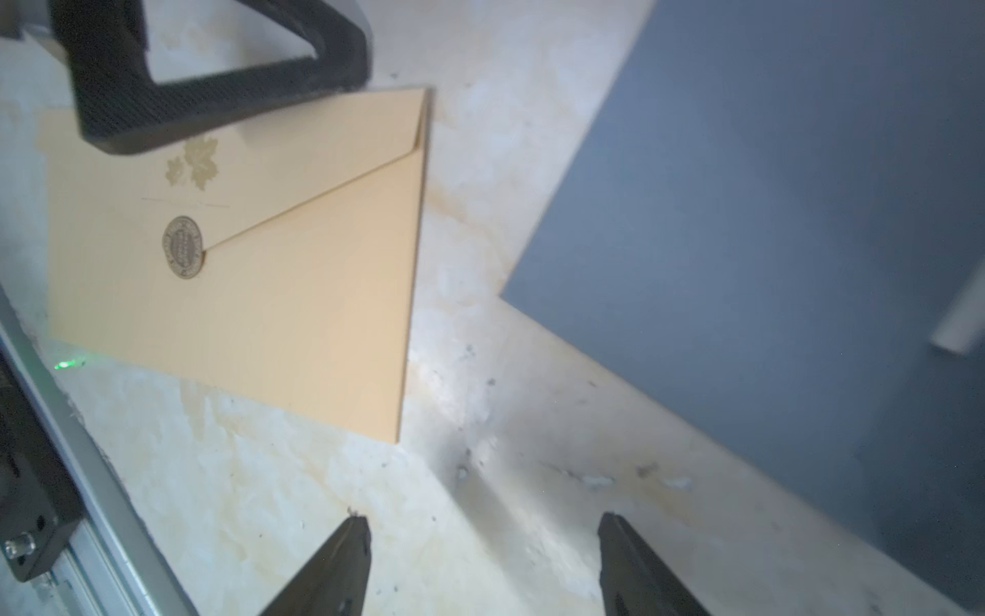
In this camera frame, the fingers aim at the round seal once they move up.
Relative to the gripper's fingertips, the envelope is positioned 7.1 cm to the left, 7.4 cm up and 7.1 cm forward.
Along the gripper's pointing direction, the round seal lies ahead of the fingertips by 8.4 cm.
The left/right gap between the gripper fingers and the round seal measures 13.1 cm to the left.
